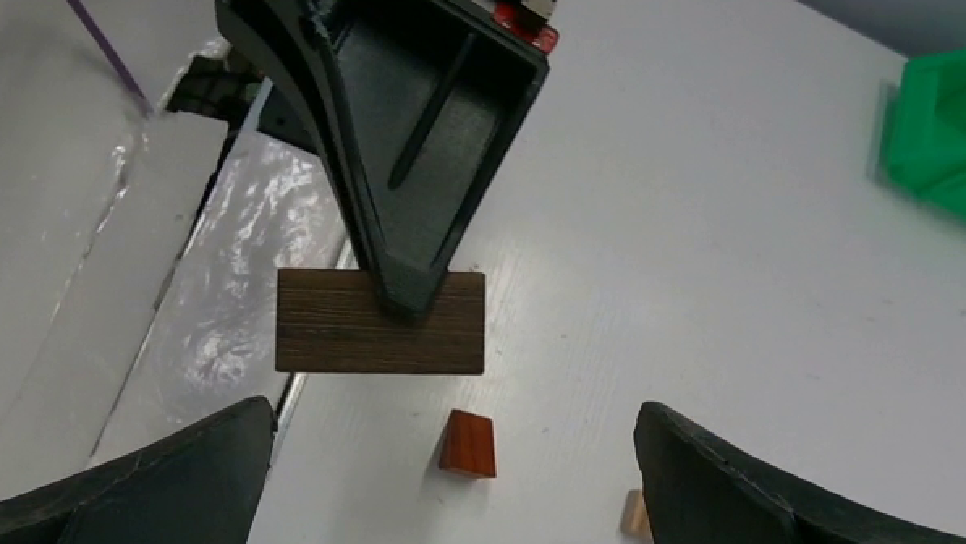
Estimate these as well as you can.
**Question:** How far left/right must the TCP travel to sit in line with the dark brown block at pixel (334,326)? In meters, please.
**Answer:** left 0.035 meters

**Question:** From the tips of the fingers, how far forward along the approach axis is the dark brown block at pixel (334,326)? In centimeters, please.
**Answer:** roughly 3.7 centimeters

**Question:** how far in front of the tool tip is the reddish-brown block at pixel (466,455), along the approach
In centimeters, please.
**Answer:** roughly 11.9 centimeters

